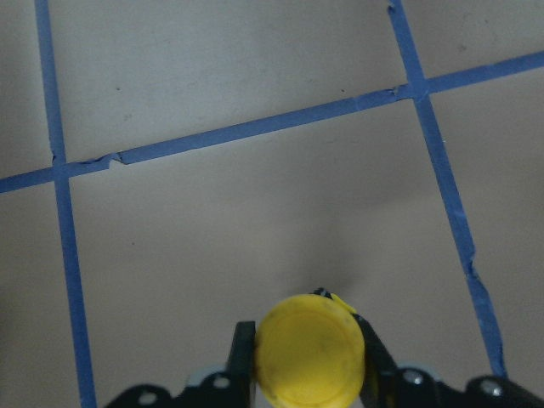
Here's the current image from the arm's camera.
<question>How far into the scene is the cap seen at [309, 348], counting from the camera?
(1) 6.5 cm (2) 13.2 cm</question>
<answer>2</answer>
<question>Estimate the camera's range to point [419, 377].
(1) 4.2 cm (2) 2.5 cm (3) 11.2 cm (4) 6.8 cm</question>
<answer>3</answer>
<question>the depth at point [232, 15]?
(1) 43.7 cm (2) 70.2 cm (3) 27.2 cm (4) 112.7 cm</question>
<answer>3</answer>
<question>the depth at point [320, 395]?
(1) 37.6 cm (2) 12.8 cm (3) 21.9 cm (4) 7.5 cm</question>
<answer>2</answer>
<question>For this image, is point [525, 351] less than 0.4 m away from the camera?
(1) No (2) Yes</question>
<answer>2</answer>
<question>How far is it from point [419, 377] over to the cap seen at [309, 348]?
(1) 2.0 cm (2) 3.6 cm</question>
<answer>2</answer>
